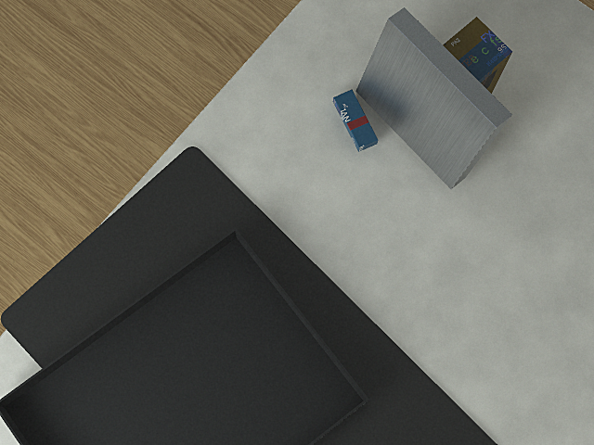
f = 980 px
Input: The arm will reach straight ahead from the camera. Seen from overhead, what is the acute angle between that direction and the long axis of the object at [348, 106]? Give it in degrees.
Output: about 26°
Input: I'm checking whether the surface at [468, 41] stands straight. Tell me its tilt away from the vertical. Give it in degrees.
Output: about 90°
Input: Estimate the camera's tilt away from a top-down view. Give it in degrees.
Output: about 16°
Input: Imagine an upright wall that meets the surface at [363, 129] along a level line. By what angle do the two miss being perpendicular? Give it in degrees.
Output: about 0°
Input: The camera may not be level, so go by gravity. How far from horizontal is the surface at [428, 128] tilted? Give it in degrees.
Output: about 76°
